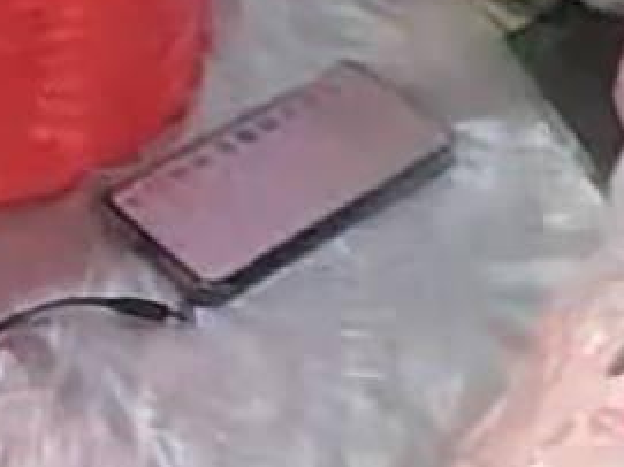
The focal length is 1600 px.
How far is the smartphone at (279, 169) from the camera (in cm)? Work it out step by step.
Edge pixels: (148, 257), (420, 103)
Actual span across the line of sight ≈ 14.2 cm
Span in pixels = sqrt((420 - 148)^2 + (257 - 103)^2) = 313 px
Distance = focal length * actual span / span in pixels = 1600 * 14.2 / 313 = 72.6 cm
